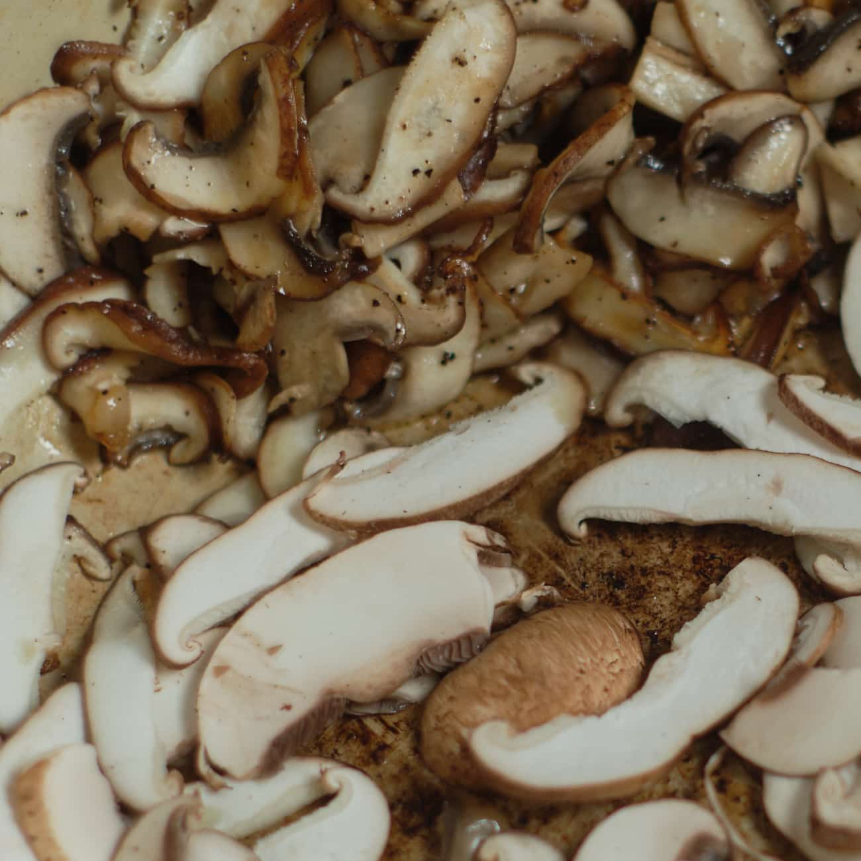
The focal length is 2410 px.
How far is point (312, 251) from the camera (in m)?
0.378
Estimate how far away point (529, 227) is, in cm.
38.6
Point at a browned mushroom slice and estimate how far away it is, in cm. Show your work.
Pixel: (229, 159)
Opposite edges: (146, 197), (299, 113)
Apparent span = sqrt((299 - 146)**2 + (197 - 113)**2) = 175 px
True span ~ 2.7 cm
Depth = focal length * true span / apparent span = 2410 * 2.7 / 175 = 37.2 cm
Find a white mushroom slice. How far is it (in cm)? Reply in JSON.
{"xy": [759, 499], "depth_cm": 38.4}
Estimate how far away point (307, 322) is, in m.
0.387
